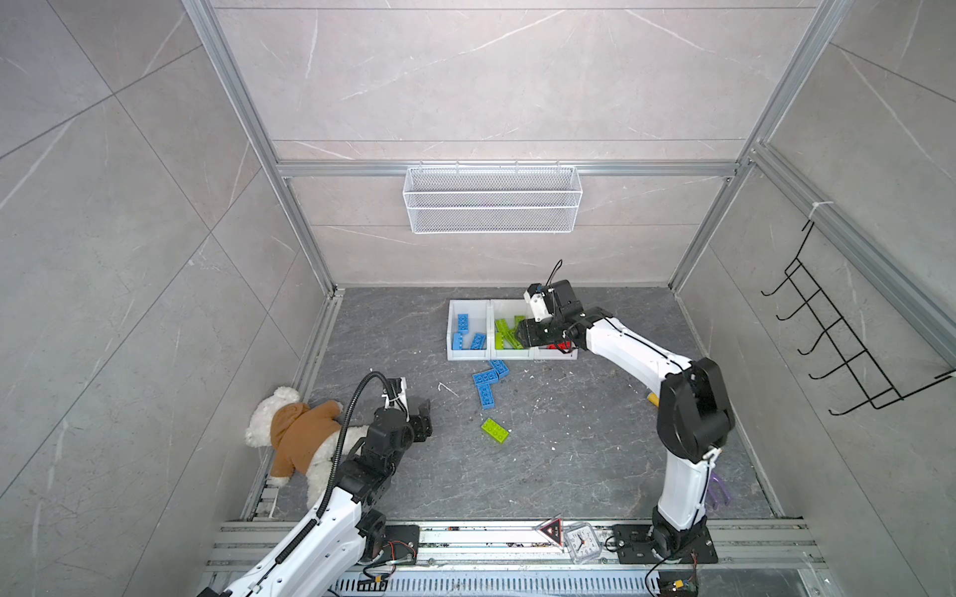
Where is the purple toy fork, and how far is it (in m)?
(724, 498), 0.809 m
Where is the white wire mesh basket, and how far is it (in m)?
(547, 204), 0.900 m
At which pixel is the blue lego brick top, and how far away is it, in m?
(502, 368), 1.005 m
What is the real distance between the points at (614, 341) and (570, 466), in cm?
39.3
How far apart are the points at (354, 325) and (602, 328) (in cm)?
78.6
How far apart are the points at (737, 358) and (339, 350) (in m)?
1.120
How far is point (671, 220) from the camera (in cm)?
108.0
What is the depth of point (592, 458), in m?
0.871
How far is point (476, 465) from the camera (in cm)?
86.0
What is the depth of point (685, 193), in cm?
100.8
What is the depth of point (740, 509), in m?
0.802
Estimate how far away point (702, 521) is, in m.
0.647
